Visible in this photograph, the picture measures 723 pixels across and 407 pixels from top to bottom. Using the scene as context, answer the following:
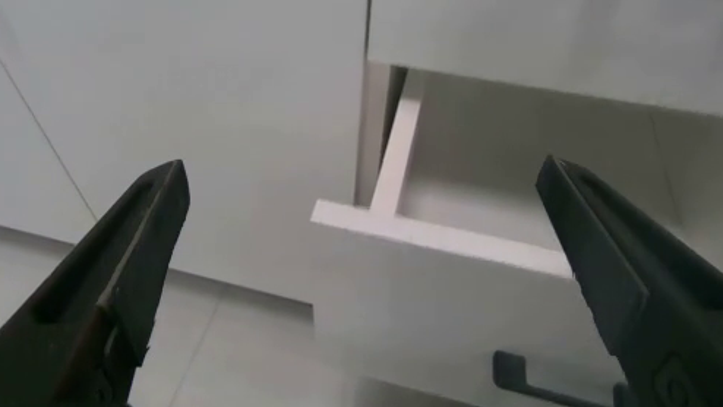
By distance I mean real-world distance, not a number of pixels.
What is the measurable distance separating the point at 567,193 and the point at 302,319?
609 mm

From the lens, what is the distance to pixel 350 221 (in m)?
0.263

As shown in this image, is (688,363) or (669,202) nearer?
(688,363)

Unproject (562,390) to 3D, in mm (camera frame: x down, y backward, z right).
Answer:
(126, -328, 134)

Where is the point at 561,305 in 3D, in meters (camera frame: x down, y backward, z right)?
(0.055, -0.266, 0.108)

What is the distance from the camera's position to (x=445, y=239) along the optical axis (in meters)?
0.261

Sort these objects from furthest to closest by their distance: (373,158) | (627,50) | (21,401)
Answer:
(373,158) → (627,50) → (21,401)

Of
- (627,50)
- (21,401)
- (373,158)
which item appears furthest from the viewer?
(373,158)

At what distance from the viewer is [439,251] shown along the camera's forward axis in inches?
10.10

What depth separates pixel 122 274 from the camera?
8.4 cm

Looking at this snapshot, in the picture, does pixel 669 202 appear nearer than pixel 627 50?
No

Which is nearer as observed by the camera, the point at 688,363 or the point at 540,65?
the point at 688,363

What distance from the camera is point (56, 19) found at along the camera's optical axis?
1.217ft

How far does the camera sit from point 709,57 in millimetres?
302

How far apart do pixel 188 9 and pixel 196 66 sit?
0.051 metres

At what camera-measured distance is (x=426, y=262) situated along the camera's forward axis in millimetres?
265

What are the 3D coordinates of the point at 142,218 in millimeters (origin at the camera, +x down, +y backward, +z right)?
(3, -98, -47)

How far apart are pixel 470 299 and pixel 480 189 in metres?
0.236

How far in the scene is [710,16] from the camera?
0.928 ft

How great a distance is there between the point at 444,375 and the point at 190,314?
1.464ft

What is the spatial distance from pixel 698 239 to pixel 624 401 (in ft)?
0.837

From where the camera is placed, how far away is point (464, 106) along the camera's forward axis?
569 mm
